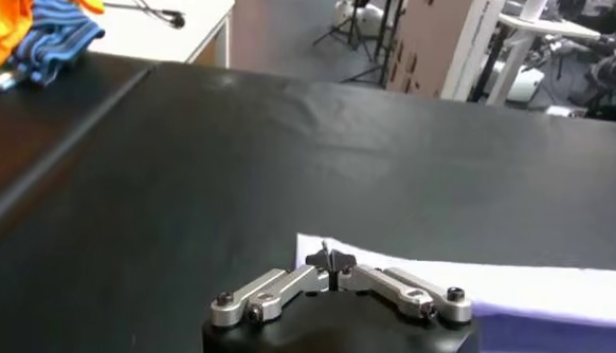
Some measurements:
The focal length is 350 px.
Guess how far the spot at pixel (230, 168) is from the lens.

Approximately 382 mm

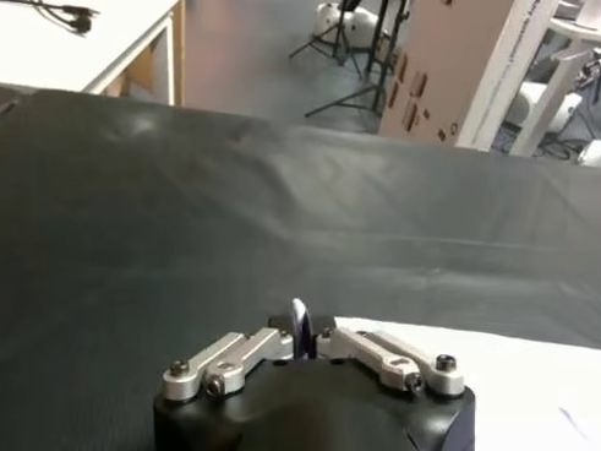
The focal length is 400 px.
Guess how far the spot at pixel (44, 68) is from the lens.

Approximately 437 mm

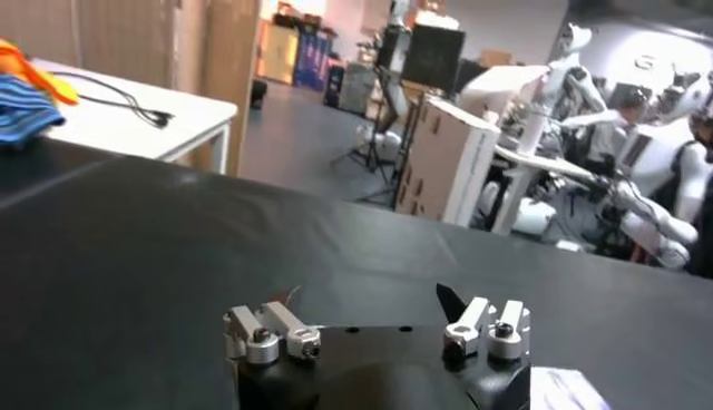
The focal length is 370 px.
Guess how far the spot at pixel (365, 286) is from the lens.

Approximately 407 mm

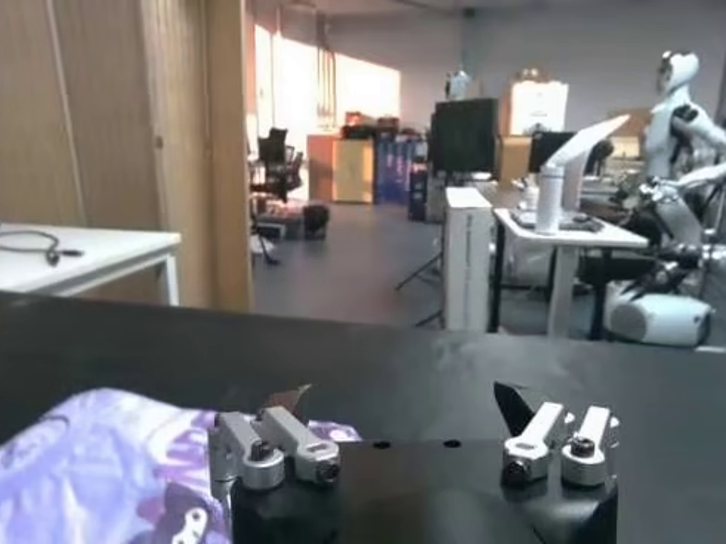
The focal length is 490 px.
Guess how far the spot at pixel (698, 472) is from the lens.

Approximately 390 mm

